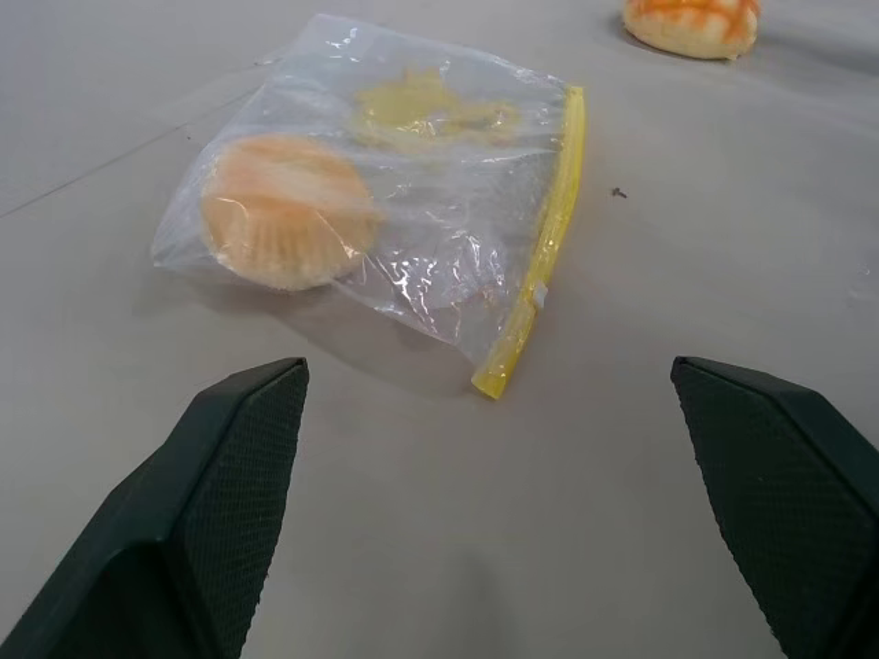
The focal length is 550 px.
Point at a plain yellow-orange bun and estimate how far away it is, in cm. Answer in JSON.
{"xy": [289, 212], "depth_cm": 18.1}
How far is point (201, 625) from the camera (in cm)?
6.1
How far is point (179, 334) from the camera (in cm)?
18.2
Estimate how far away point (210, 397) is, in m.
0.07
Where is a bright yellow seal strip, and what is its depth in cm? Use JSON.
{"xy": [492, 376], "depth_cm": 16.9}
